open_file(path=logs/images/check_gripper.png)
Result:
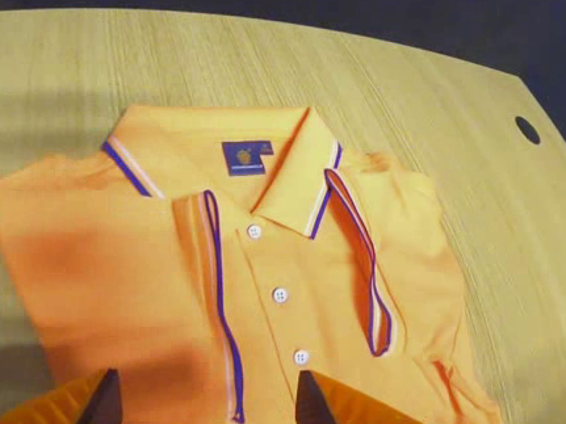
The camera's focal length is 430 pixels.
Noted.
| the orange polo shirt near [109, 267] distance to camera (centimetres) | 21.4 |
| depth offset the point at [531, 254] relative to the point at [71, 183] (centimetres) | 15.3 |
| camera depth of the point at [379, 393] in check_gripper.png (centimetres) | 24.0 |
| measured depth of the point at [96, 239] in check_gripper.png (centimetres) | 21.9 |
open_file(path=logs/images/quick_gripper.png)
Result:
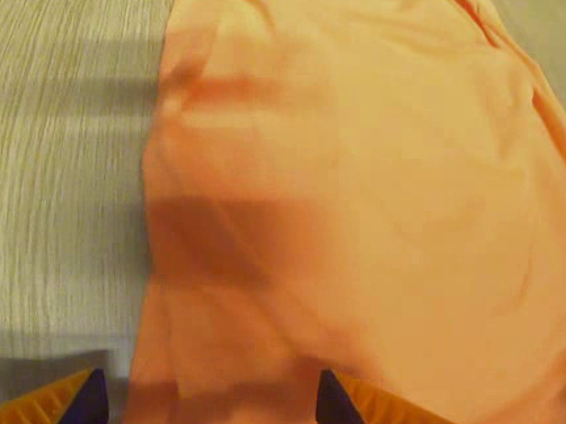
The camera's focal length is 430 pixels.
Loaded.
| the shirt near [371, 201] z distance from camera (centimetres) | 20.6 |
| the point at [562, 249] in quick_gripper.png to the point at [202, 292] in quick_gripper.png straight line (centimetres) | 22.9 |
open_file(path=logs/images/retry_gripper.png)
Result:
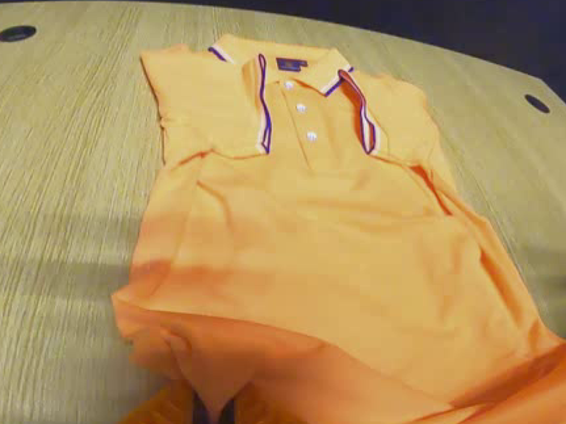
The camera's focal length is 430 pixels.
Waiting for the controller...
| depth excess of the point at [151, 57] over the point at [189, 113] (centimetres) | 6.8 |
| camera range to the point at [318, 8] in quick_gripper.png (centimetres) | 24.9 |
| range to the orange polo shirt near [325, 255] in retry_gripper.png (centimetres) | 28.7 |
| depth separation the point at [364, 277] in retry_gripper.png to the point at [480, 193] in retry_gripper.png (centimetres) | 11.2 |
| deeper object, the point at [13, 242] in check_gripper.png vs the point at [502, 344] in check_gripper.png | point at [502, 344] in check_gripper.png |
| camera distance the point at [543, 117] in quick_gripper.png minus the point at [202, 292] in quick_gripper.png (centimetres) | 9.2 |
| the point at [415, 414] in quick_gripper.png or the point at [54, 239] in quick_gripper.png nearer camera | point at [415, 414] in quick_gripper.png |
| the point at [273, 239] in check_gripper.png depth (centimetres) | 26.8 |
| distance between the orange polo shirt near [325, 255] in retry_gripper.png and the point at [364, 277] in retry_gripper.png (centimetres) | 3.2 |
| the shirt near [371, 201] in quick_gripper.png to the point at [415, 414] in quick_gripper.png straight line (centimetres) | 11.8 |
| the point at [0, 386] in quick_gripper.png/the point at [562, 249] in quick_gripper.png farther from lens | point at [562, 249] in quick_gripper.png |
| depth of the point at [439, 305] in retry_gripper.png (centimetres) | 27.7 |
